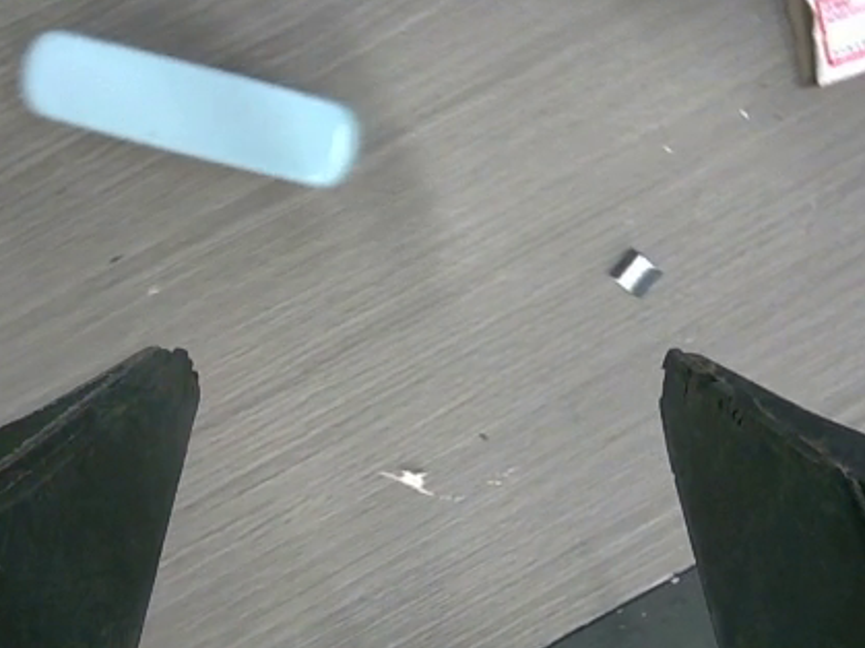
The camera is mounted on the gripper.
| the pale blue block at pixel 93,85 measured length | 10.4 centimeters. |
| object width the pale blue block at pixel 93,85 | 2.7 centimeters. |
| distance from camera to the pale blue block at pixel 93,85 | 24.5 centimeters. |
